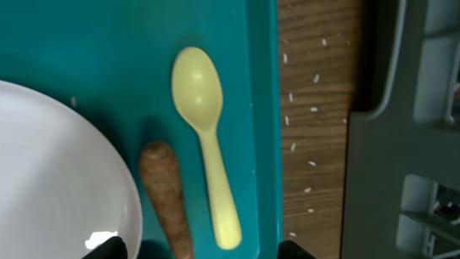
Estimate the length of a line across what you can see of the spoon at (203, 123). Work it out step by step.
Actual size: about 15.8 cm
Edges: (188, 47), (228, 249)
Size in pixels = sqrt((228 - 188)^2 + (249 - 47)^2) = 206 px
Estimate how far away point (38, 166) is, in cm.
18.6
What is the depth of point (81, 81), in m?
0.18
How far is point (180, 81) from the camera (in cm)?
18.0
